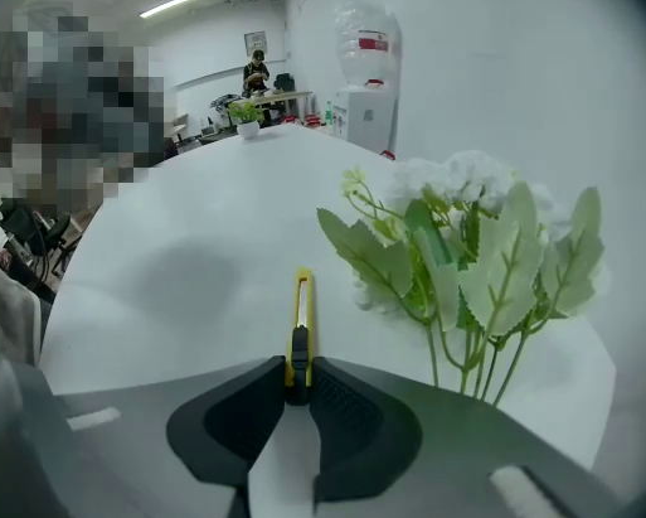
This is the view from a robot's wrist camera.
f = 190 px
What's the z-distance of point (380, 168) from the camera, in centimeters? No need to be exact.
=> 30 cm
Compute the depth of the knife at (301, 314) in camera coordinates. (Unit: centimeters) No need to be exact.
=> 13 cm
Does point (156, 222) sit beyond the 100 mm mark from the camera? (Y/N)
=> Y
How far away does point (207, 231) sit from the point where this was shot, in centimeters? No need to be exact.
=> 20 cm
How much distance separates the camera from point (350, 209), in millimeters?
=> 223 mm
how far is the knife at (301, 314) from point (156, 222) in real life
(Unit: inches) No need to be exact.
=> 10 in
